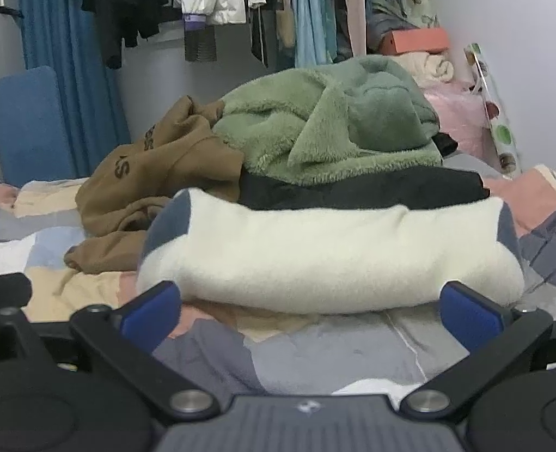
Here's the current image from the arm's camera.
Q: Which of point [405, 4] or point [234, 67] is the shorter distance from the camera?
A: Point [405, 4].
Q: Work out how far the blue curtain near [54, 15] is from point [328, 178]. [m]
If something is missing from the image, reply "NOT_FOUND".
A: Approx. 2.45 m.
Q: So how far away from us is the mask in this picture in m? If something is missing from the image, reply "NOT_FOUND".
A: NOT_FOUND
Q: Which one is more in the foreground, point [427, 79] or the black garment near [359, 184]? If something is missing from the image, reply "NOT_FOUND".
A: The black garment near [359, 184].
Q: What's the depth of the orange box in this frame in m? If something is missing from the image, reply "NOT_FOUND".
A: Approx. 2.04 m.
